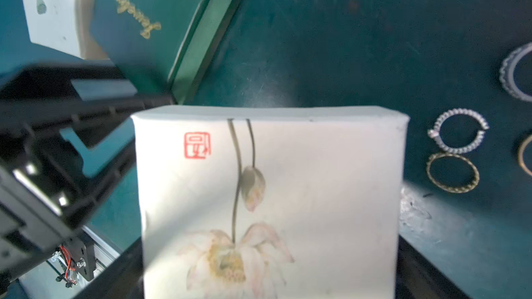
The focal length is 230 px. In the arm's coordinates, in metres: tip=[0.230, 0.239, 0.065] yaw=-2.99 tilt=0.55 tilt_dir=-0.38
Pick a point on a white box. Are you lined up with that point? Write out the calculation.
White box: at (302, 264)
Spot straight below the gripper: (274, 249)
Error right in the image ≈ 0.017 m
Error up in the image ≈ 0.014 m (measured in the arm's xy plane; from this camera angle, the point appears below the landing spot)
Image right, in the arm's axes = (cos(yaw), sin(yaw)) = (cos(-2.99), sin(-2.99)) = (-0.989, -0.151)
Image up, in the arm's axes = (-sin(yaw), cos(yaw)) = (0.151, -0.989)
Move = error right × image right + error up × image up = 0.017 × (-0.989, -0.151) + 0.014 × (0.151, -0.989) = (-0.015, -0.016) m
New position = tip + move = (0.230, 0.239) + (-0.015, -0.016) = (0.215, 0.223) m
Length of the move = √((-0.015)² + (-0.016)²) = 0.022 m
Lined up (within 0.02 m)? 0.022 ≥ 0.02, so no
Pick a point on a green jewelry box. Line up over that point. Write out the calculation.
Green jewelry box: at (166, 3)
Spot straight below the gripper: (274, 249)
Error right in the image ≈ -0.076 m
Error up in the image ≈ 0.103 m
Image right, in the arm's axes = (cos(yaw), sin(yaw)) = (cos(-2.99), sin(-2.99)) = (-0.989, -0.151)
Image up, in the arm's axes = (-sin(yaw), cos(yaw)) = (0.151, -0.989)
Move = error right × image right + error up × image up = -0.076 × (-0.989, -0.151) + 0.103 × (0.151, -0.989) = (0.091, -0.090) m
New position = tip + move = (0.230, 0.239) + (0.091, -0.090) = (0.321, 0.149) m
Length of the move = √(0.091² + (-0.090)²) = 0.128 m
Lined up already (within 0.02 m)? 0.128 ≥ 0.02, so no
